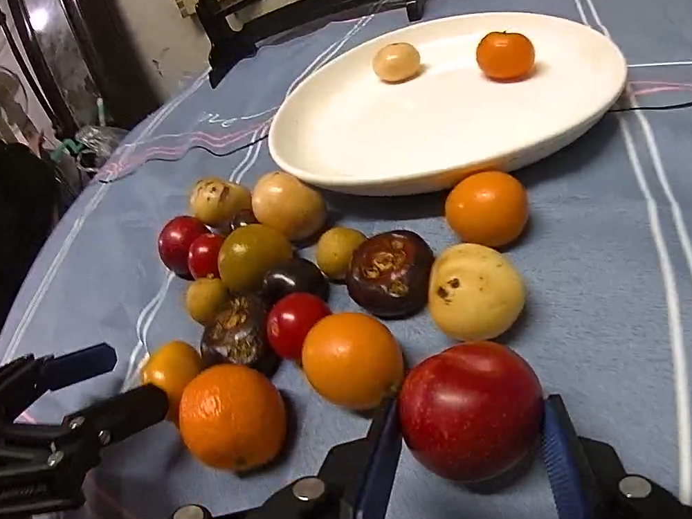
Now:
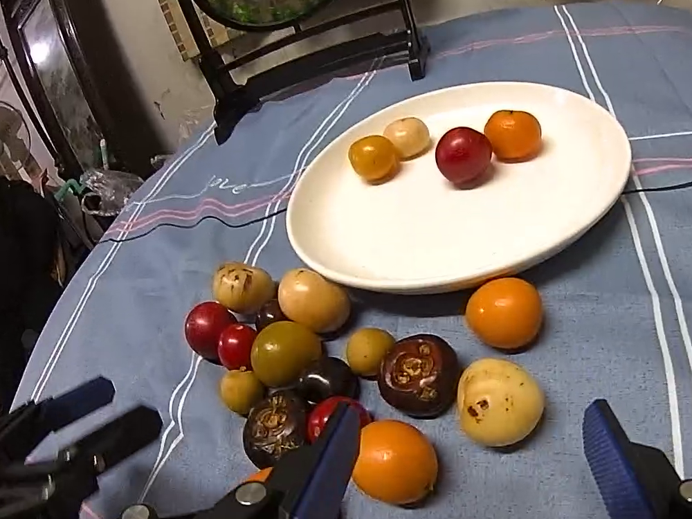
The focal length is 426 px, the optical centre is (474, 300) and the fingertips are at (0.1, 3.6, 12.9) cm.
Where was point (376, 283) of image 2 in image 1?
[353, 180]
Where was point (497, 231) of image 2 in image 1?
[484, 131]
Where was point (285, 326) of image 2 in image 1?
[254, 228]
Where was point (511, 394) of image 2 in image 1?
[486, 273]
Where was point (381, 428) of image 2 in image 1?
[340, 320]
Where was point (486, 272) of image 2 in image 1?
[468, 164]
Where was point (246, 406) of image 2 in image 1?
[210, 314]
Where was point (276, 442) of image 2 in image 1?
[233, 343]
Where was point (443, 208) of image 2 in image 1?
[430, 114]
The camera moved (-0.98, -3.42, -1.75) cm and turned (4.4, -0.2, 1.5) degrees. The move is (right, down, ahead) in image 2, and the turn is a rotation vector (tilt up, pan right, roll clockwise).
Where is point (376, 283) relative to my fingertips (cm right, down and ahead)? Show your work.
Same point in image 1: (353, 180)
Lens distortion: too large to triangulate
Depth ≈ 22.4 cm
Right of the camera = (x - centre x) × depth / focal length = (376 - 474) × 22.4 / 426 = -5.2 cm
Down from the camera = (y - centre y) × depth / focal length = (283 - 300) × 22.4 / 426 = -0.9 cm
Offset = (right, down, depth) - fingertips = (-5.2, -0.9, 22.4) - (0.1, 3.6, 12.9) = (-5.3, -4.5, 9.5) cm
Between the fingers? no
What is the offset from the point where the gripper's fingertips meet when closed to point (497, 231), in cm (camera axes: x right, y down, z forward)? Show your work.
Same point in image 1: (484, 131)
Lens distortion: too large to triangulate
Depth ≈ 27.4 cm
Right of the camera = (x - centre x) × depth / focal length = (497 - 474) × 27.4 / 426 = 1.5 cm
Down from the camera = (y - centre y) × depth / focal length = (231 - 300) × 27.4 / 426 = -4.4 cm
Offset = (right, down, depth) - fingertips = (1.5, -4.4, 27.4) - (0.1, 3.6, 12.9) = (1.4, -8.0, 14.5) cm
Between the fingers? no
